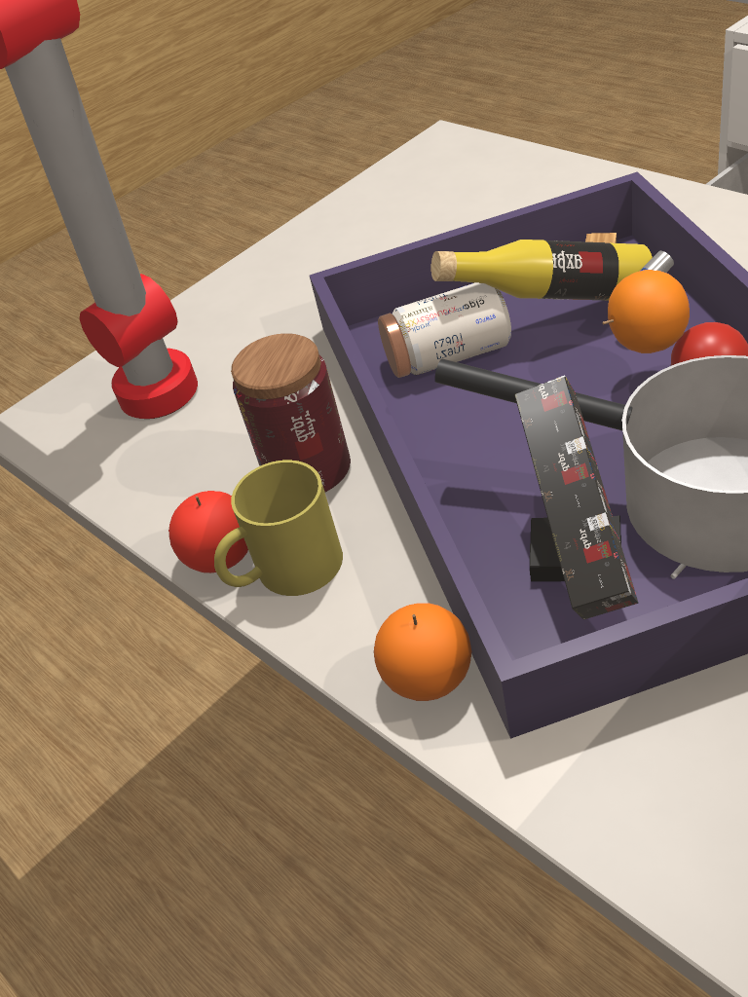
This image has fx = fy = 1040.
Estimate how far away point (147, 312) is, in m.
1.097
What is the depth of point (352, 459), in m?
1.056
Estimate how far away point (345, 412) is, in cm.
111.1
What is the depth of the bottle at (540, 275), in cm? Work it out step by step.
True size ≈ 5.8 cm
Edge pixels: (540, 298), (542, 241)
Apparent size = √((542 − 540)² + (298 − 241)²) = 57 px
Distance = focal length × true size ÷ apparent size = 1040 × 5.8 ÷ 57 = 105.8 cm
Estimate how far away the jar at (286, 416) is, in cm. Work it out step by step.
True size ≈ 8.5 cm
Edge pixels: (247, 427), (335, 403)
Apparent size = √((335 − 247)² + (427 − 403)²) = 91 px
Distance = focal length × true size ÷ apparent size = 1040 × 8.5 ÷ 91 = 97.1 cm
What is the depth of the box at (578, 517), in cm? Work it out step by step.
True size ≈ 19.8 cm
Edge pixels: (539, 385), (607, 611)
Apparent size = √((607 − 539)² + (611 − 385)²) = 236 px
Distance = focal length × true size ÷ apparent size = 1040 × 19.8 ÷ 236 = 87.3 cm
